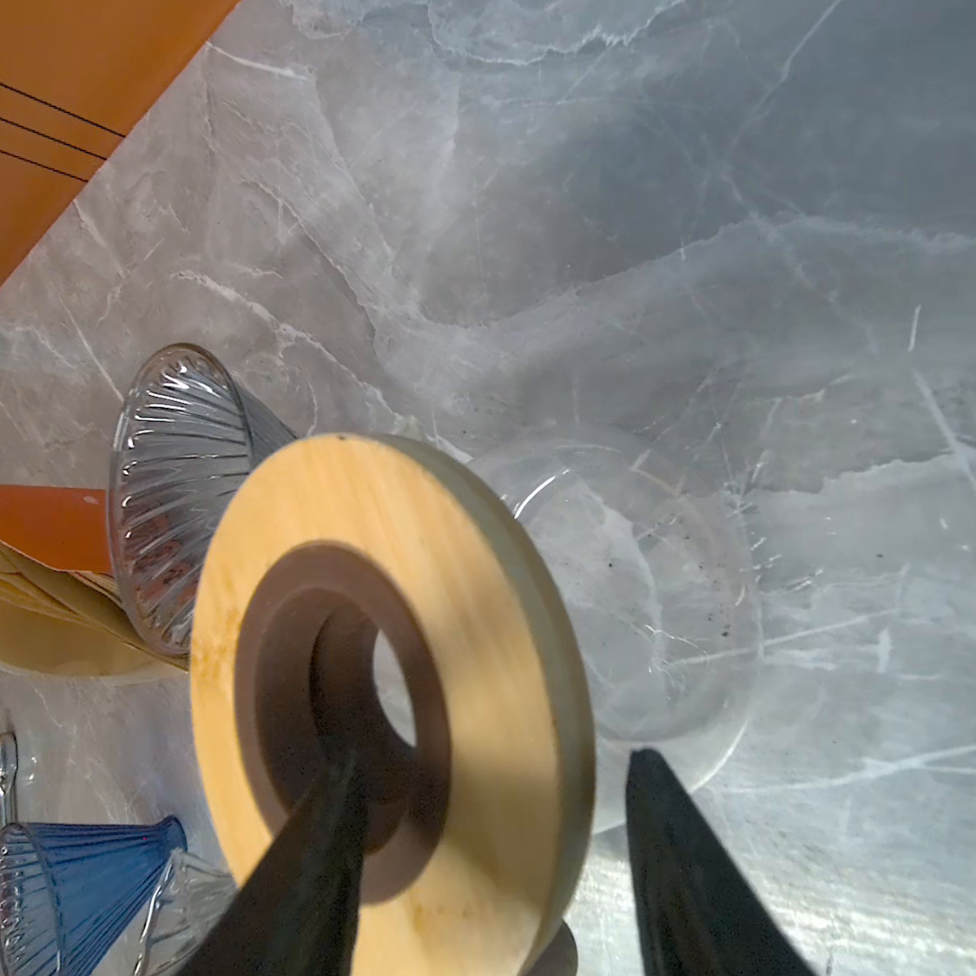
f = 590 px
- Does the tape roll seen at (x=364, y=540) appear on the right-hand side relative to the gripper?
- no
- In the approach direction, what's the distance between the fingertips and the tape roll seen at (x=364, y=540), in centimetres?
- Roughly 2.5 centimetres.
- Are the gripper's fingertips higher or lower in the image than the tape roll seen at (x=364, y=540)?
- Lower.
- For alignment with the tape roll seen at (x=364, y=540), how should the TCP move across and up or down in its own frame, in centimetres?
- Left by 2.4 centimetres, up by 2.6 centimetres.
